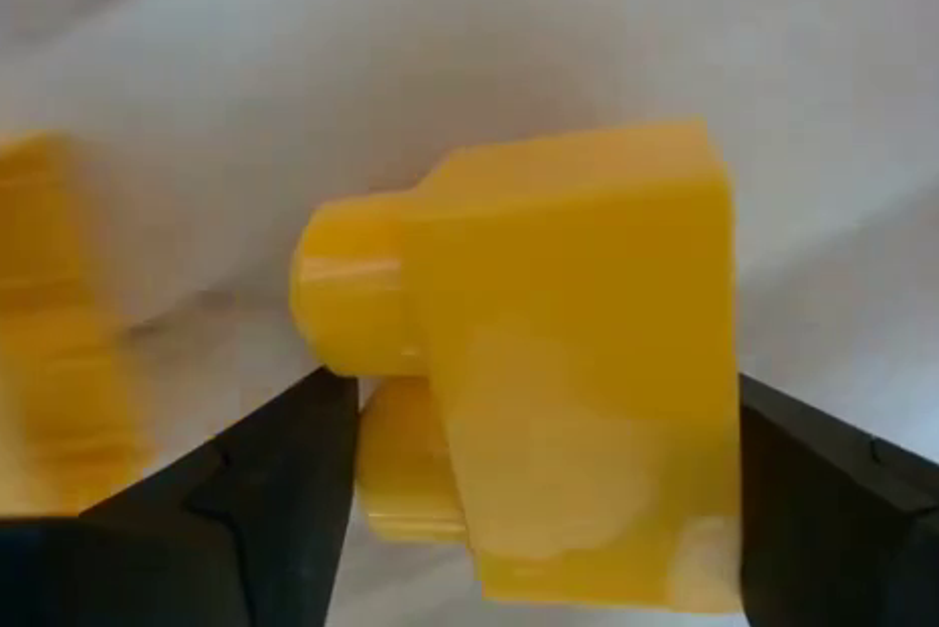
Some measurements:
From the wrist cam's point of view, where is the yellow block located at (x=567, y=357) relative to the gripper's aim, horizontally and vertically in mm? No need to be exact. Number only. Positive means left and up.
[-2, +19]
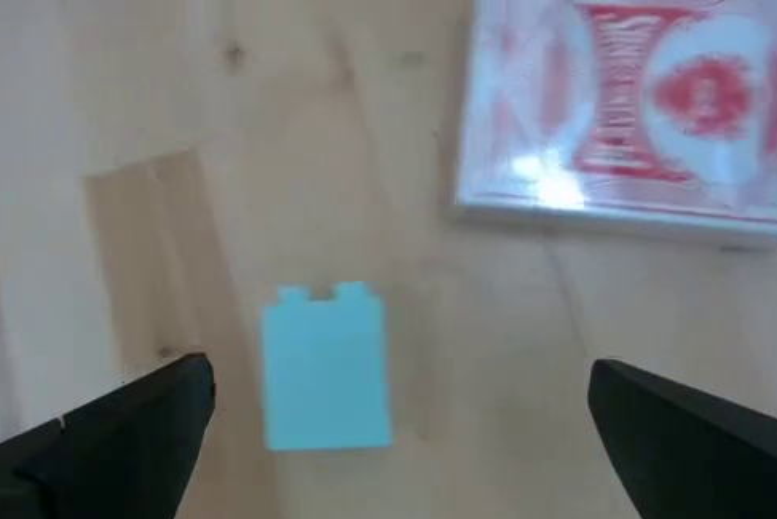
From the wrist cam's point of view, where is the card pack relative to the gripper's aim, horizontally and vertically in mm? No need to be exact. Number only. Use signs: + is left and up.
[-65, +51]
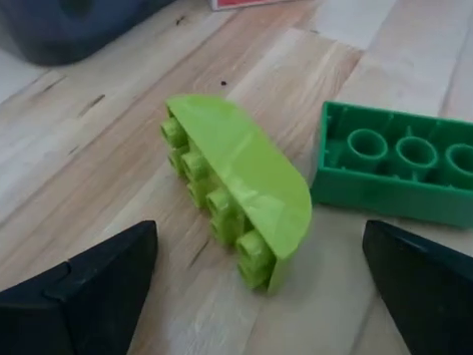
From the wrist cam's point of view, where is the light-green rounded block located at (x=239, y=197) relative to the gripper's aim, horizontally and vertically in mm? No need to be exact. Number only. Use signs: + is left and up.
[+9, +21]
